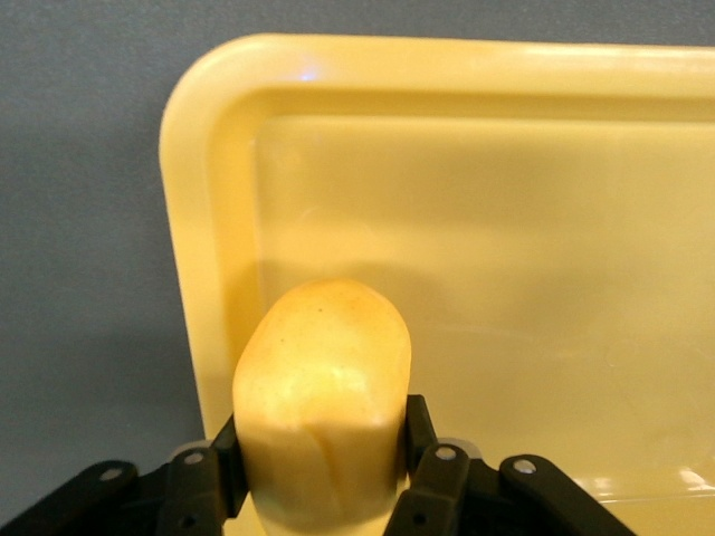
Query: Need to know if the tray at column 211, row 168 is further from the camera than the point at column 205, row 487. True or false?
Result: true
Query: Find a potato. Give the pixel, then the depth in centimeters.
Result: column 322, row 403, 12.2 cm
